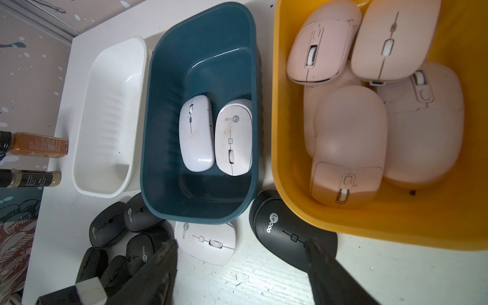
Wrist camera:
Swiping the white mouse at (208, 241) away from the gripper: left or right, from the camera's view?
Left
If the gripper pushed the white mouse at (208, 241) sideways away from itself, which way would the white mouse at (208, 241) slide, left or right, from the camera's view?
Left
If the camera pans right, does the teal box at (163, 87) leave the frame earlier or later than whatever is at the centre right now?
Earlier
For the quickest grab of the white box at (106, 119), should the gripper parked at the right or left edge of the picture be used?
Left
